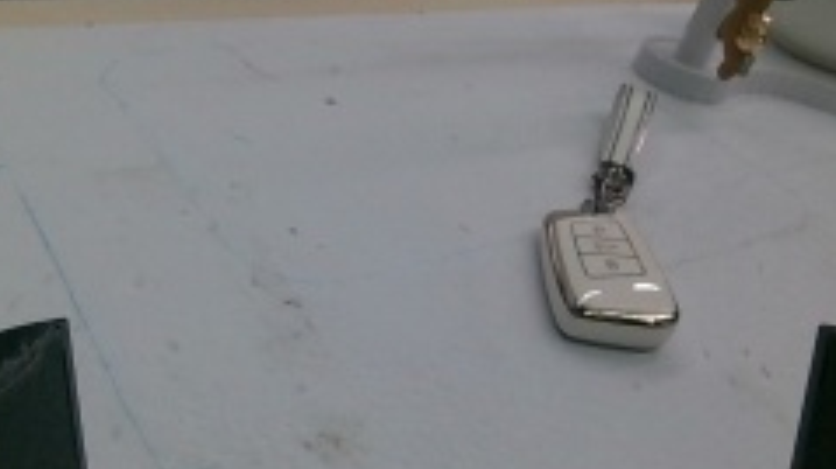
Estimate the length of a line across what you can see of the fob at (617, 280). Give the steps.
Real size ≈ 4.0 cm
Endpoints: (547, 280), (662, 280)
Apparent size = 662 - 547 = 115 px
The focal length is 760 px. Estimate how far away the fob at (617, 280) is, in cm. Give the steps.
Distance from the camera = focal length × real size / apparent size = 760 × 4.0 / 115 = 26.4 cm
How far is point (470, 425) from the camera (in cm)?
21.6
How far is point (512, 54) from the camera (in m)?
0.438
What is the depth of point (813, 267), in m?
0.321
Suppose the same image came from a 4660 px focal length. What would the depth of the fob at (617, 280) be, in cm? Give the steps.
Distance from the camera = focal length × real size / apparent size = 4660 × 4.0 / 115 = 162.1 cm
